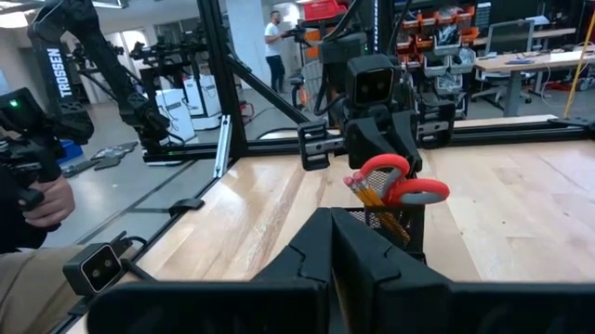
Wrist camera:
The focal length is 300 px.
Q1. Which is the more distant of the spot at [36, 308] and the spot at [378, 258]?
A. the spot at [36, 308]
B. the spot at [378, 258]
A1. A. the spot at [36, 308]

Q2. Which is the more distant of the spot at [529, 145] and the spot at [187, 84]?
A. the spot at [187, 84]
B. the spot at [529, 145]
A2. A. the spot at [187, 84]

Q3. Which is the more distant of the spot at [403, 194] and the spot at [62, 290]?
A. the spot at [62, 290]
B. the spot at [403, 194]
A3. A. the spot at [62, 290]

Q4. Is the spot at [123, 166] out past 86 in from the camera?
A. No
B. Yes
A4. B. Yes

